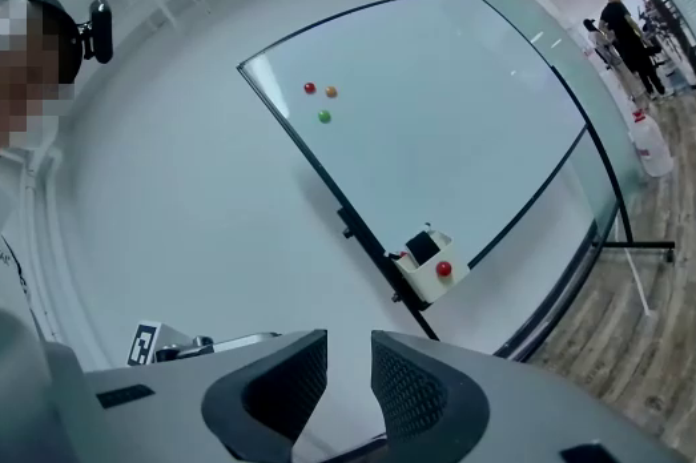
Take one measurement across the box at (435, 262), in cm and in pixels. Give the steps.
Actual size ≈ 11.7 cm
Endpoints: (410, 283), (455, 247)
Size in the image = sqrt((455 - 410)^2 + (283 - 247)^2) = 58 px
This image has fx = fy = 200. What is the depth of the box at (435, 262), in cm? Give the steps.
Distance = focal length * actual size / size in the image = 200 * 11.7 / 58 = 40.3 cm
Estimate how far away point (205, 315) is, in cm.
79.9
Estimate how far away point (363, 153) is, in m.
0.484
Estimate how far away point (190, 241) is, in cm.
80.4
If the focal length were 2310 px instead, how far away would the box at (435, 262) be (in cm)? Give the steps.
Distance = focal length * actual size / size in the image = 2310 * 11.7 / 58 = 466.0 cm
